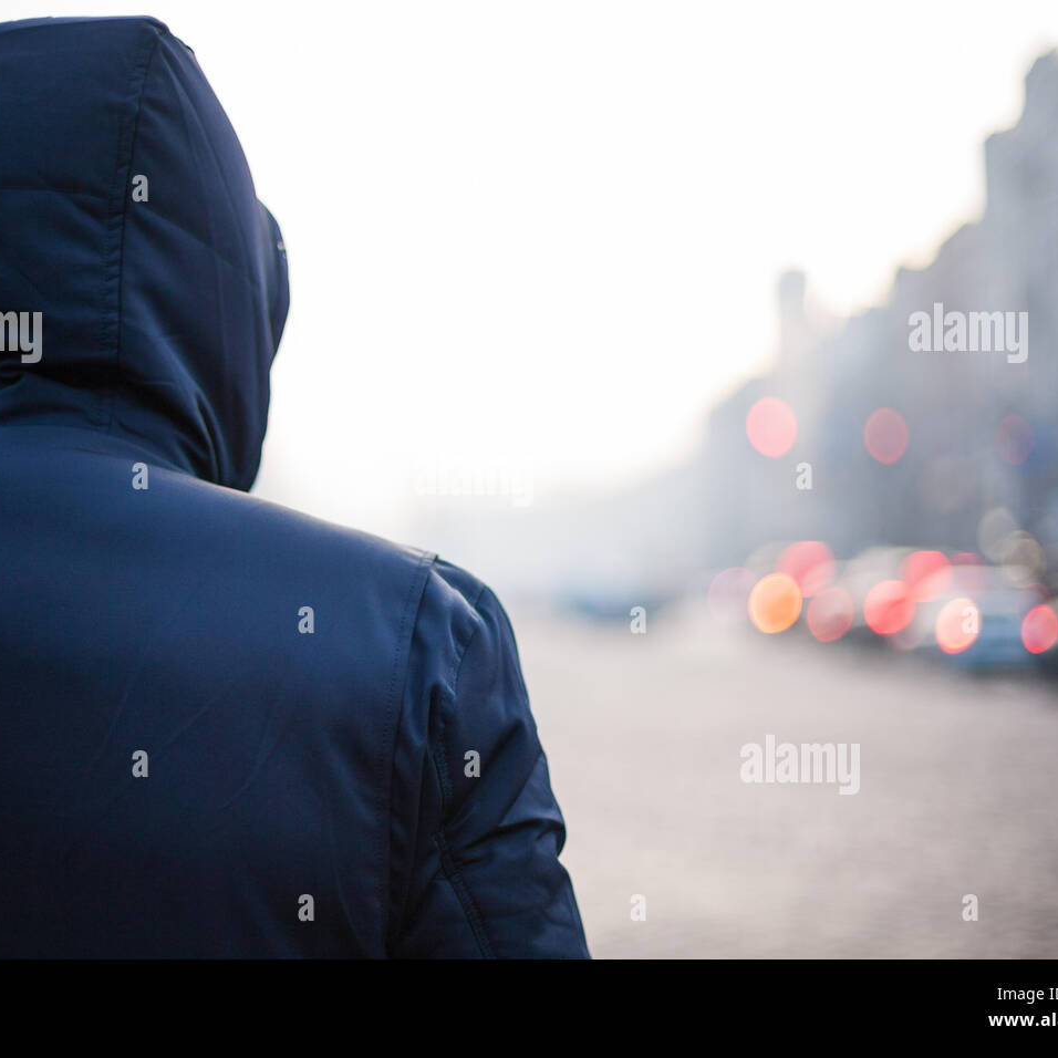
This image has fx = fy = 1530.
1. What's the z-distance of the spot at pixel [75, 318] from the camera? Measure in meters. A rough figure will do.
Approximately 1.10 meters.
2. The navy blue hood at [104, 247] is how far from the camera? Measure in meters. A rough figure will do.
Depth: 1.10 meters.
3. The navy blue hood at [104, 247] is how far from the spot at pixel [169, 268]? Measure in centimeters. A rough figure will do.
I get 5 centimeters.
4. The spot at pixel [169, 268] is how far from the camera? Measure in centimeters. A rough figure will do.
Around 113 centimeters.
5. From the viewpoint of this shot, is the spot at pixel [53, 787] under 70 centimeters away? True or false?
false
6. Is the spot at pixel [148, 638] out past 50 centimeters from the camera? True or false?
true
